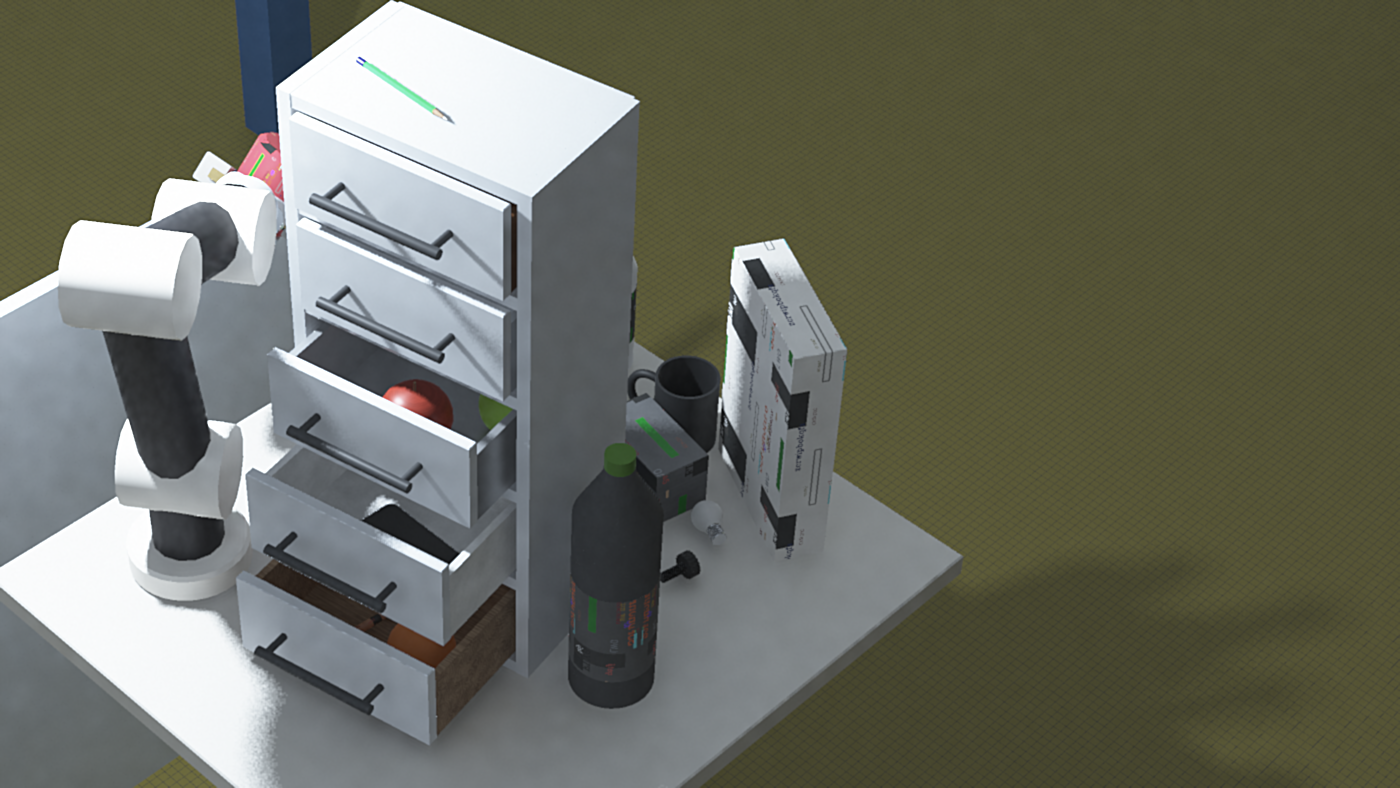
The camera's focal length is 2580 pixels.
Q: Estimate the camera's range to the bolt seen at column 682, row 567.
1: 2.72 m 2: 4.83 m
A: 1
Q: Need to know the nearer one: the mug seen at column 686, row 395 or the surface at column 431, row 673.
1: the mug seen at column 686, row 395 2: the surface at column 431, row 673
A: 2
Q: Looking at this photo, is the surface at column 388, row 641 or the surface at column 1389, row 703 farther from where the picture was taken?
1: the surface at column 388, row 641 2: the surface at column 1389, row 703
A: 2
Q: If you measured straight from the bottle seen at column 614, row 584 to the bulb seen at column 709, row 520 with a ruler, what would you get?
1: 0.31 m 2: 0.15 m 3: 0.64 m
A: 1
